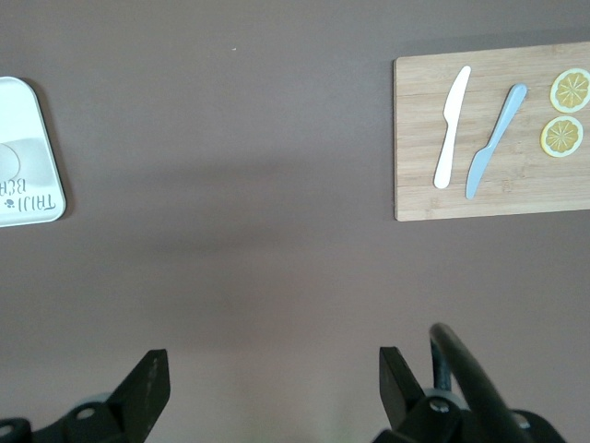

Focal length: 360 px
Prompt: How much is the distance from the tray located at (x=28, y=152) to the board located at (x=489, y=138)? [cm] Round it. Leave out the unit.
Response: 70

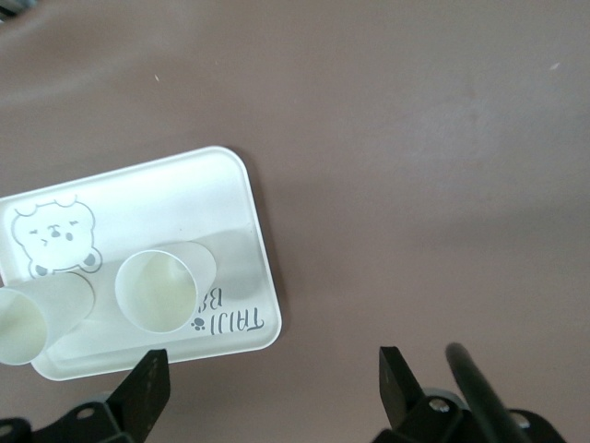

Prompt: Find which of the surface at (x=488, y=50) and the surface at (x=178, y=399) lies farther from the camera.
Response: surface at (x=178, y=399)

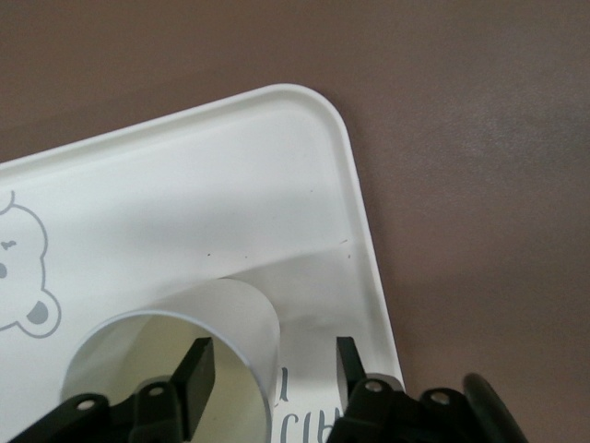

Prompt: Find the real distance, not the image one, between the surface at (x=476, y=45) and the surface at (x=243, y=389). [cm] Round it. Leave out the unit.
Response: 21

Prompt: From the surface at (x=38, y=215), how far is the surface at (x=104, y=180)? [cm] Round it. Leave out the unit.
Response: 5

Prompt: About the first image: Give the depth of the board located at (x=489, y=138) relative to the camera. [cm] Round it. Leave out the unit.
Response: 52

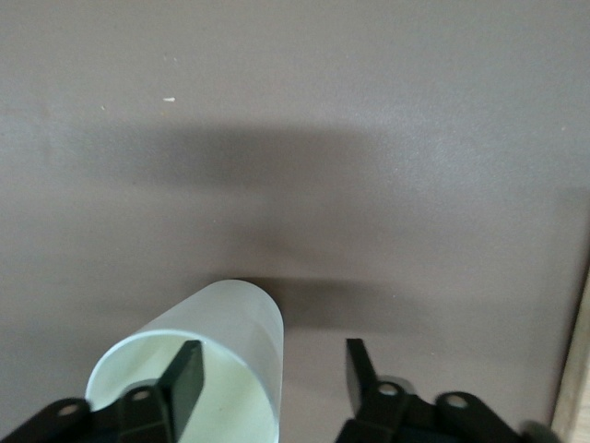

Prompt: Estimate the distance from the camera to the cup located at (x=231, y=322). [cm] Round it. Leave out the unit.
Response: 15

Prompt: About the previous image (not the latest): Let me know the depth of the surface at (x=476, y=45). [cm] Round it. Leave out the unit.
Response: 18

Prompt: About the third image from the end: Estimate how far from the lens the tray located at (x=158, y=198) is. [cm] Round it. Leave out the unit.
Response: 38

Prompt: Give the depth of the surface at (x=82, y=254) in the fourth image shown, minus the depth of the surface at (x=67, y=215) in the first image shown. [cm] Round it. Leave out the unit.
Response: -36

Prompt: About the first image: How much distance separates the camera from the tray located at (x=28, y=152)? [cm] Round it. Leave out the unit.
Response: 55

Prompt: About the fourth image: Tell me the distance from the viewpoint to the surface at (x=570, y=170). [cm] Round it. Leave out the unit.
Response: 18

